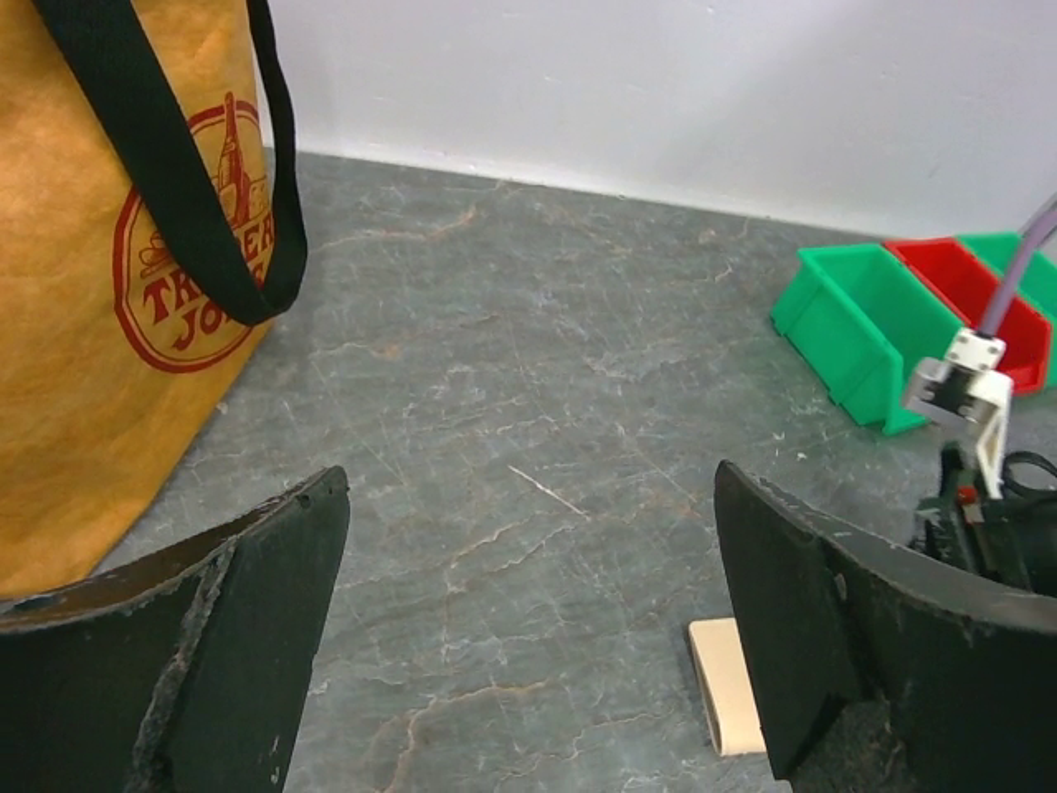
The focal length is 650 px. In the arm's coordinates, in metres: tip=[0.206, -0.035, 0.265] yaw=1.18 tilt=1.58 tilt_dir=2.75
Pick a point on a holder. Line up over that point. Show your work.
Holder: pixel (727, 684)
Where the gripper would land: (418, 749)
Gap right in the picture ≈ 0.178 m
Gap up in the picture ≈ 0.040 m
Picture right, in the arm's axes = (cos(yaw), sin(yaw)) = (cos(1.18), sin(1.18)) = (0.381, 0.925)
Picture up, in the arm's axes = (-sin(yaw), cos(yaw)) = (-0.925, 0.381)
Move = gap right × picture right + gap up × picture up = 0.178 × (0.381, 0.925) + 0.040 × (-0.925, 0.381) = (0.031, 0.180) m
Goal = tip + move = (0.206, -0.035) + (0.031, 0.180) = (0.237, 0.145) m
Distance to move = √(0.031² + 0.180²) = 0.183 m
Lined up before moving (within 0.02 m)? 0.183 ≥ 0.02, so no
